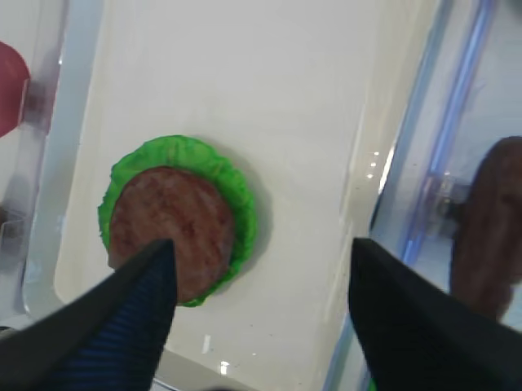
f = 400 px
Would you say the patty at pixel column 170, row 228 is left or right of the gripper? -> left
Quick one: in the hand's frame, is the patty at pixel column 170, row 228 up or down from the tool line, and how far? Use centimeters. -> 5.5 cm down
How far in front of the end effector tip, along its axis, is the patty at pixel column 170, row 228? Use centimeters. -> 12.6 cm
